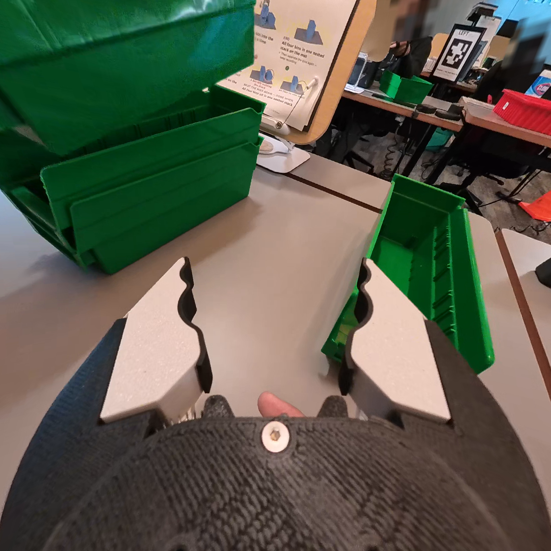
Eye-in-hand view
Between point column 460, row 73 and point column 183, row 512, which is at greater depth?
Point column 460, row 73
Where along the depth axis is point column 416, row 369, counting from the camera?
6.8 centimeters
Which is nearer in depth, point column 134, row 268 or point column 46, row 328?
Point column 46, row 328
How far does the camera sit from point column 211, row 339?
24.2 centimeters
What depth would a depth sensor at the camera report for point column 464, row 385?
6.4 centimeters
